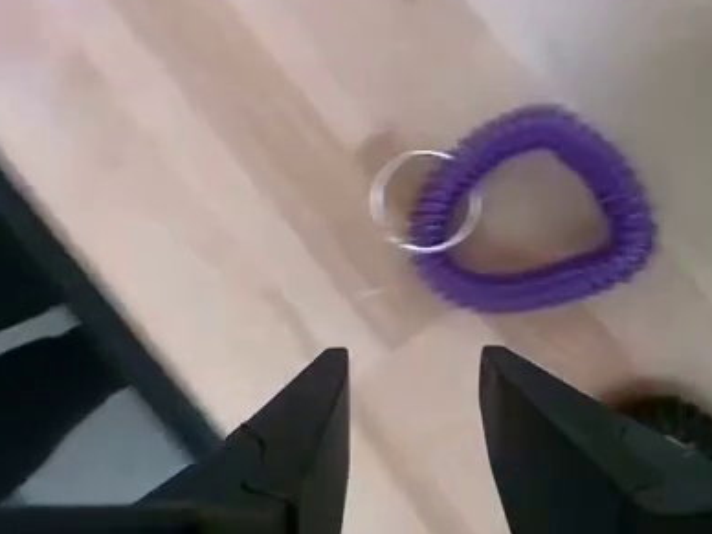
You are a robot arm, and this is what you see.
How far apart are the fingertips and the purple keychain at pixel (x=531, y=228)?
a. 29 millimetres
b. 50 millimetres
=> b. 50 millimetres
